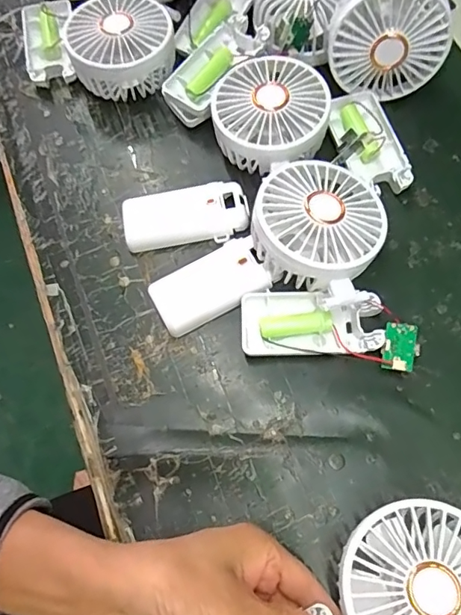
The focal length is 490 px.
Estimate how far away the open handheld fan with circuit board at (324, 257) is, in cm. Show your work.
Endpoints: (320, 160), (320, 356)
True size ≈ 13.2 cm
Size in pixels = 356 − 160 = 196 px
Depth = focal length × true size ÷ size in pixels = 490 × 13.2 ÷ 196 = 33.0 cm
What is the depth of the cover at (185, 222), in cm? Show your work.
Endpoints: (123, 230), (248, 206)
True size ≈ 9.7 cm
Size in pixels = √((248 − 123)² + (230 − 206)²) = 127 px
Depth = focal length × true size ÷ size in pixels = 490 × 9.7 ÷ 127 = 37.4 cm
